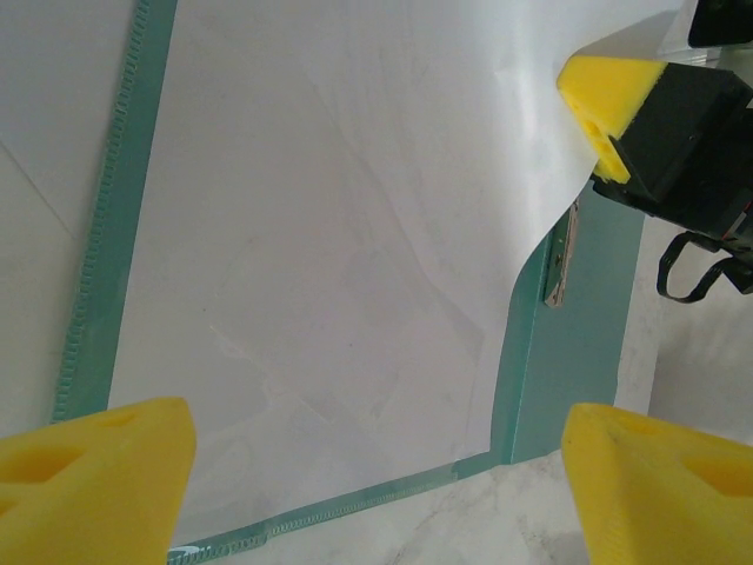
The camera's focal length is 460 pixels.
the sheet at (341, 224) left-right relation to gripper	left
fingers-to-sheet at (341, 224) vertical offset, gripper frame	0.008 m up
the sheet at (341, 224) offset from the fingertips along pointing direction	0.088 m
